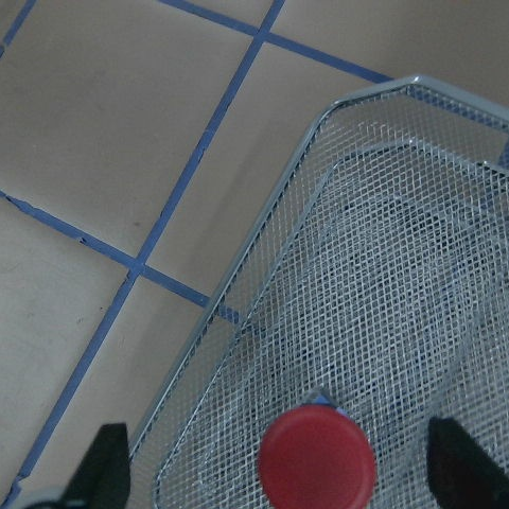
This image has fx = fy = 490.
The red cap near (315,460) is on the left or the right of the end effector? Right
